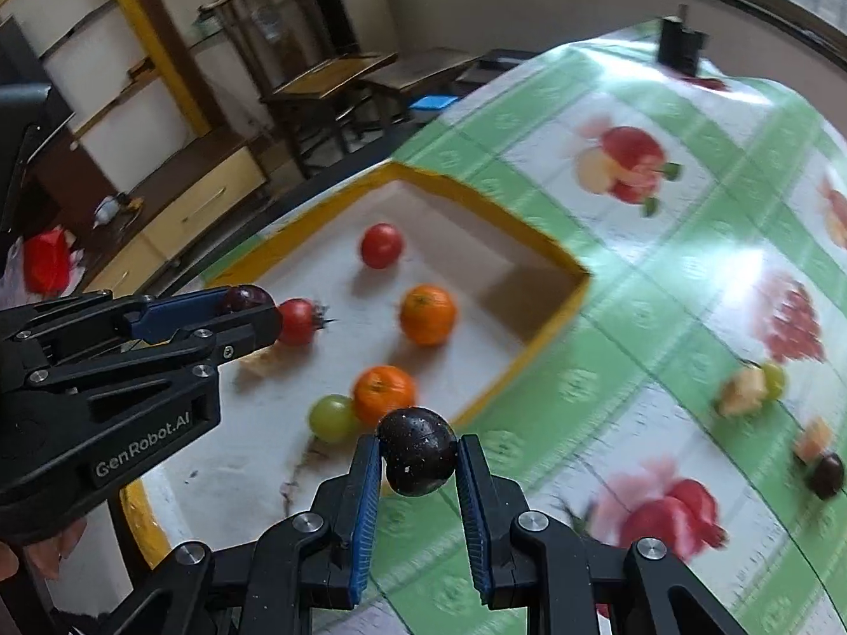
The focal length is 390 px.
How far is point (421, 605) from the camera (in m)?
0.171
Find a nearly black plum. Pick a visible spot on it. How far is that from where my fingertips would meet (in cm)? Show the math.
Where the fingertips would meet: at (413, 455), depth ≈ 12.9 cm
Nearly black plum: at (415, 437), depth ≈ 11.5 cm
Forward = object depth − fingertip depth = 11.5 − 12.9 = -1.4 cm
Right of the fingertips ≈ 0.1 cm
Down from the fingertips ≈ -1.0 cm
Distance = √(forward² + right² + down²) = √((-1.4)² + 0.1² + (-1.0)²) = 1.7 cm
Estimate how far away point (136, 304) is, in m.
0.140
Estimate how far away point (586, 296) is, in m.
0.237
